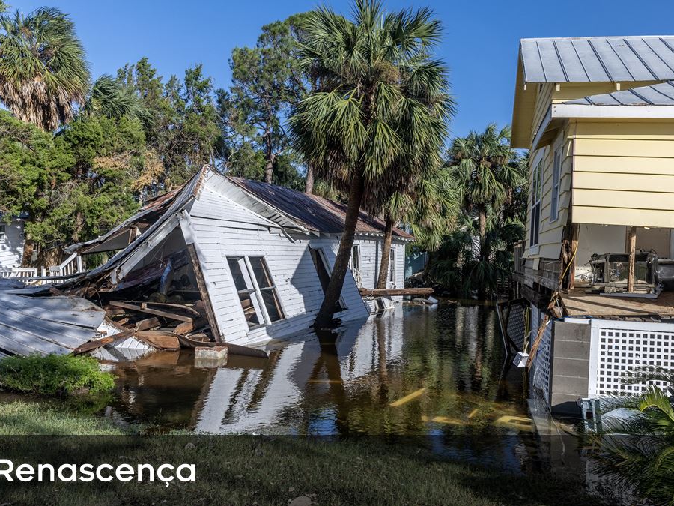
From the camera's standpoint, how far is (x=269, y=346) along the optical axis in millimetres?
13356

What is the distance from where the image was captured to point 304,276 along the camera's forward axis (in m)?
17.2

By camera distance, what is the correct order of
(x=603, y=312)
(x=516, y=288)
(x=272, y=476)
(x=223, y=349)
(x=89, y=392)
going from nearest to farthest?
(x=272, y=476) < (x=603, y=312) < (x=89, y=392) < (x=223, y=349) < (x=516, y=288)

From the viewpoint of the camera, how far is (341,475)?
5.15 meters

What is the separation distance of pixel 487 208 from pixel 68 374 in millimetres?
23225

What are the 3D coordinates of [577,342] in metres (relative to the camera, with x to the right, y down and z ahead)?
(3.10, 1.16, 7.27)

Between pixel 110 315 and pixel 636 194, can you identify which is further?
pixel 110 315

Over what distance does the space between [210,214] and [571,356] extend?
9299mm

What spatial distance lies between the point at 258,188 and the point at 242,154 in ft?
59.0

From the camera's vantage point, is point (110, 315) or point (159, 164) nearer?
point (110, 315)

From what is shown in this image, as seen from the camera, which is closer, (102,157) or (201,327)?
(201,327)

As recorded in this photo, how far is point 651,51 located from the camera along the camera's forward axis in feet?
35.4

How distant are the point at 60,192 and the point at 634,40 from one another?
17.9m

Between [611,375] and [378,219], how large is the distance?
20168 mm

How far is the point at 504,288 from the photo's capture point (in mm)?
28524

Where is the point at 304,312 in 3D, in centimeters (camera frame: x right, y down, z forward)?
(-91, 169, 1633)

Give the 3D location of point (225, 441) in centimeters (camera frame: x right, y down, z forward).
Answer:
(-114, 195, 605)

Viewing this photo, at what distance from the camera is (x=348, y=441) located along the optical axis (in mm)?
6531

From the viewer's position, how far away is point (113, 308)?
1369 cm

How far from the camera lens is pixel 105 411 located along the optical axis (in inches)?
313

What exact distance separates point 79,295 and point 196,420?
6438mm

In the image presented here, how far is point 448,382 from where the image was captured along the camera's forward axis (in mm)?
10158

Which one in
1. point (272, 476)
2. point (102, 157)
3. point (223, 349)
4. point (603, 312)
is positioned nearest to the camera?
point (272, 476)
